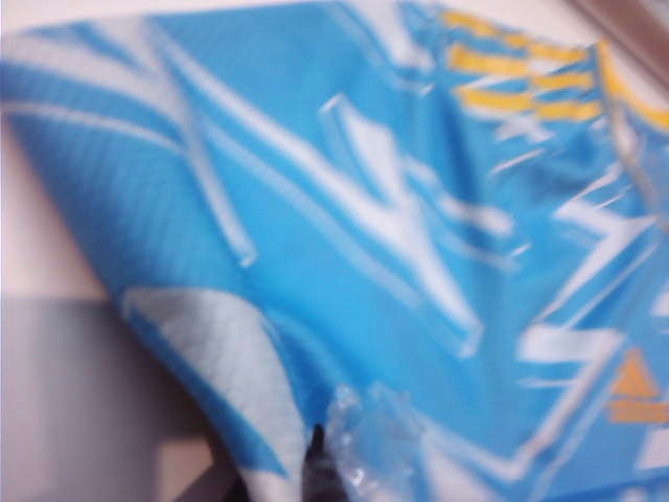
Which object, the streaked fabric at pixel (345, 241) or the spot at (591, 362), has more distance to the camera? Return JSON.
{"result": "spot at (591, 362)"}

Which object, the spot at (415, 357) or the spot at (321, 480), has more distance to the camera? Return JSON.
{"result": "spot at (415, 357)"}

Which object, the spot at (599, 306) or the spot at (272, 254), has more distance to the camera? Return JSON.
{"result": "spot at (599, 306)"}

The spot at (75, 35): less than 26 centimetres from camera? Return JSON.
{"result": true}

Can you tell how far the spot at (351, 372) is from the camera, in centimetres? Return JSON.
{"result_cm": 13.2}

